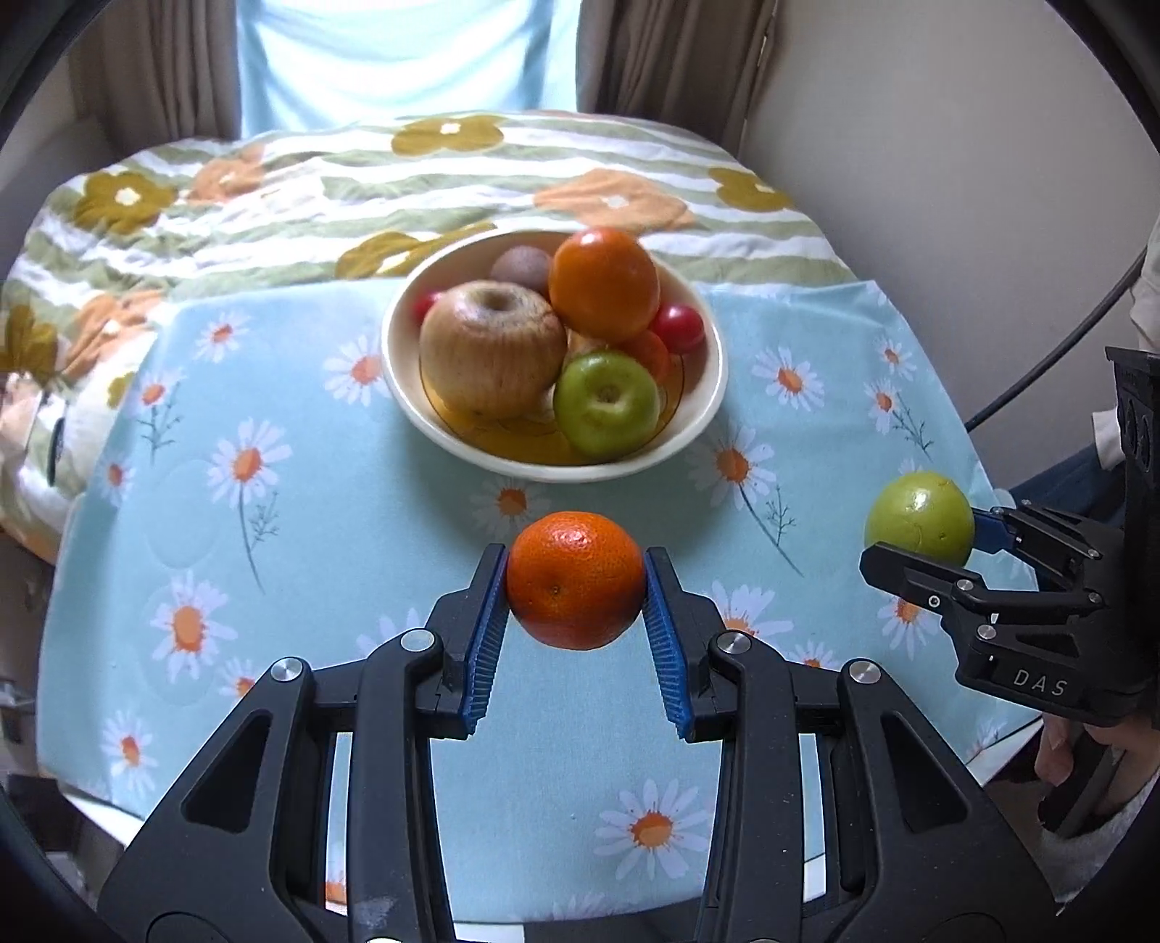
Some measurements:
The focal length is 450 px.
- In a re-render with exponential distance fog, which would show weaker contrast, the red tomato located at x=678, y=326 or the small orange located at x=573, y=564?
- The red tomato
- Which would a tape measure from the camera show a smaller reading for, the small orange located at x=573, y=564 or the red tomato located at x=678, y=326?
- The small orange
